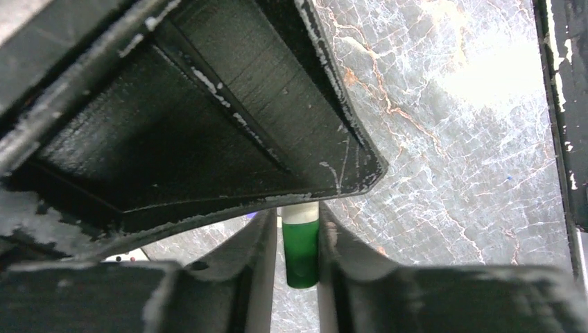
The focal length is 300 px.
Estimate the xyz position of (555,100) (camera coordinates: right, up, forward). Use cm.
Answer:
(19.4, 5.1, 22.4)

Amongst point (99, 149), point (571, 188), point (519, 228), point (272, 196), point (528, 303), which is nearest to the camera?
point (528, 303)

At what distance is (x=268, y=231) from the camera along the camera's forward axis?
118 millimetres

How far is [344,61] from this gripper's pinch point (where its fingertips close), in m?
0.161

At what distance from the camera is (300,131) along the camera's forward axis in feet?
0.256

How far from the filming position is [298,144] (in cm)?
7.9

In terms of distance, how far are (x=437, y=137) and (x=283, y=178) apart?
0.221 meters

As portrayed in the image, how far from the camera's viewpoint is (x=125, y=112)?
0.177 ft

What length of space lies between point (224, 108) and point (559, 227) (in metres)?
0.323

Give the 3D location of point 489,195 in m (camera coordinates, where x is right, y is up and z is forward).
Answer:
(0.173, -0.025, 0.269)

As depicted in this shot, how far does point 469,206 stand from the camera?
279 mm

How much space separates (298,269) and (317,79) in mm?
74

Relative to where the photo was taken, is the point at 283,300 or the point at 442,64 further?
the point at 283,300

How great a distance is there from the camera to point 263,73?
2.56 inches

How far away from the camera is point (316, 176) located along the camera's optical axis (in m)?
0.088

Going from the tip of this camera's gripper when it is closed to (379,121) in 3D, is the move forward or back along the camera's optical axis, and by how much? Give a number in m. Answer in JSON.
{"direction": "forward", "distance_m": 0.122}

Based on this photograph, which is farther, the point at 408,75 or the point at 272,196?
the point at 408,75

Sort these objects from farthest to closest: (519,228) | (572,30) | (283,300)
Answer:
1. (283,300)
2. (519,228)
3. (572,30)

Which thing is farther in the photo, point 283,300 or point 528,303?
point 283,300

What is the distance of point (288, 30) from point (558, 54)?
0.809 ft

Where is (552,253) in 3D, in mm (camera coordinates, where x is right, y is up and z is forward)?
(234, -79, 273)

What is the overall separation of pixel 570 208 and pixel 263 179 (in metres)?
0.298

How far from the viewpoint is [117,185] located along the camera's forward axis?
61 mm

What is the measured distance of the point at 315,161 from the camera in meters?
0.085

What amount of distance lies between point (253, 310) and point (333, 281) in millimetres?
23

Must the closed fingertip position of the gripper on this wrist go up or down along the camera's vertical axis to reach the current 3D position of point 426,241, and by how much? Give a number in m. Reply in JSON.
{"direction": "down", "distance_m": 0.057}

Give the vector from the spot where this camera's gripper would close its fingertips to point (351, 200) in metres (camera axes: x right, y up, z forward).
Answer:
(0.058, -0.017, 0.166)
